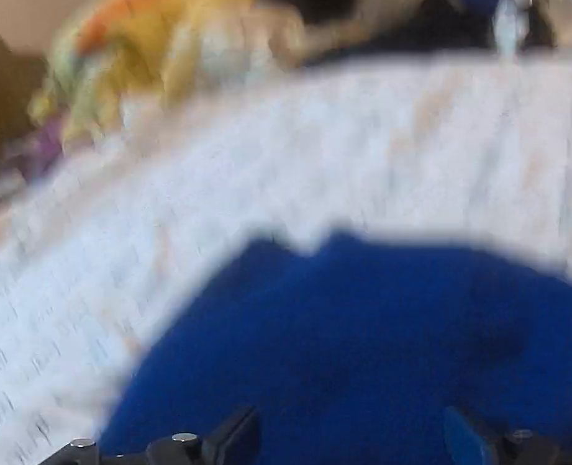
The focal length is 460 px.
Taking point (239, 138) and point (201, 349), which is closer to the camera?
point (201, 349)

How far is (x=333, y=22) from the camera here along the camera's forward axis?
2.864 ft

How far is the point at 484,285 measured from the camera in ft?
0.630

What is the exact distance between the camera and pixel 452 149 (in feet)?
1.250

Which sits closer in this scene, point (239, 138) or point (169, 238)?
point (169, 238)

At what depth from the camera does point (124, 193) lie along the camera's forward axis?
0.554 meters

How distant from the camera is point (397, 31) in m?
0.685

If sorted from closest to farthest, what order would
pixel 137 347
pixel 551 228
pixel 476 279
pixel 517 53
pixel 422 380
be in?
pixel 422 380 → pixel 476 279 → pixel 551 228 → pixel 137 347 → pixel 517 53

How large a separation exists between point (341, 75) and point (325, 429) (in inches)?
23.48

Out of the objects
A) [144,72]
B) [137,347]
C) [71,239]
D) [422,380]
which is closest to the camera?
[422,380]

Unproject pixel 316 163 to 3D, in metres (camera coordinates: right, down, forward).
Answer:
(0.028, -0.065, 0.436)

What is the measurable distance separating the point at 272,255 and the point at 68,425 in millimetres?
177

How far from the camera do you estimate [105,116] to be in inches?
34.01

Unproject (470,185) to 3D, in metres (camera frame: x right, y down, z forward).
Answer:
(0.136, -0.038, 0.328)

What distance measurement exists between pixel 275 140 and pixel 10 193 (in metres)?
0.716

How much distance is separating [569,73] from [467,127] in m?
0.195

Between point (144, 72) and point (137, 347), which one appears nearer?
point (137, 347)

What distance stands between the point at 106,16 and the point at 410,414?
98.8 centimetres

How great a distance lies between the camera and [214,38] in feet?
2.559

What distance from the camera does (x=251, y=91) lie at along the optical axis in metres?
0.723

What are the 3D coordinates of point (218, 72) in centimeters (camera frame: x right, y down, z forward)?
(-12.7, -28.9, 79.8)

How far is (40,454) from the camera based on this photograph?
0.826ft

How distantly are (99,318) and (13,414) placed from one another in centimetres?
10.6
